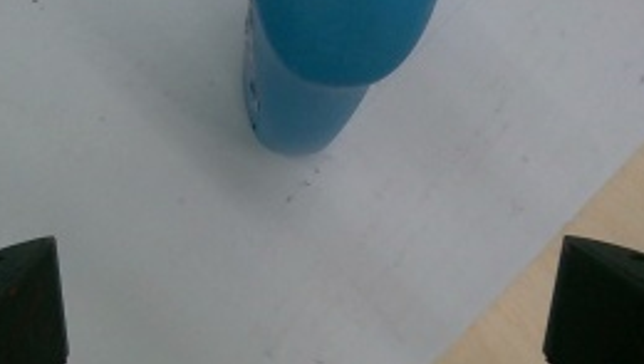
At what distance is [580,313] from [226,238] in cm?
21.1

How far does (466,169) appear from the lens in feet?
0.99

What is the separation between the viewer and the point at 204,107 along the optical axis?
11.25 inches

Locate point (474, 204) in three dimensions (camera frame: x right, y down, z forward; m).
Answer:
(0.081, 0.013, 0.301)

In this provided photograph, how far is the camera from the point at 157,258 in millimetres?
275

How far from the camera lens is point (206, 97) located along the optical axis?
11.28 inches

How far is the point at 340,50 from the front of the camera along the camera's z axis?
0.14 m

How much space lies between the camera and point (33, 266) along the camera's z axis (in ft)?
0.26

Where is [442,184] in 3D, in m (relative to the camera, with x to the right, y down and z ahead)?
(0.063, 0.002, 0.300)

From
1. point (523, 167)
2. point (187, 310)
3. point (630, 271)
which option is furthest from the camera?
point (523, 167)

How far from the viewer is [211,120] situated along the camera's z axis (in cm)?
28.6

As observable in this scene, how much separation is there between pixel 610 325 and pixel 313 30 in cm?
8.9

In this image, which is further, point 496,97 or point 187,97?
point 496,97

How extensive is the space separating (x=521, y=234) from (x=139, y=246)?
20.5cm

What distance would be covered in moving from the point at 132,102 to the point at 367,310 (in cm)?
16.7

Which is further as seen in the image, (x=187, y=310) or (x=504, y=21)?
(x=504, y=21)

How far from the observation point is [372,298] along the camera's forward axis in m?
0.29
